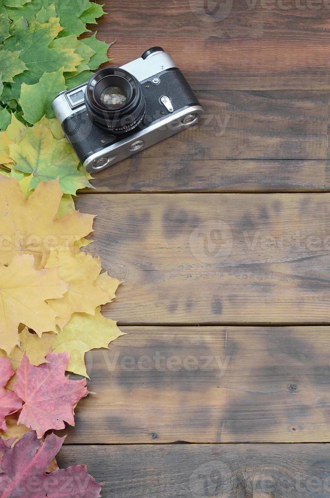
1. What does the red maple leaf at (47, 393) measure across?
~8.8cm.
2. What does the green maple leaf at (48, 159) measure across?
~8.9cm.
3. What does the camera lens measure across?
~6.1cm.
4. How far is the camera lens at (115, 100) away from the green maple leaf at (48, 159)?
~10.0cm.
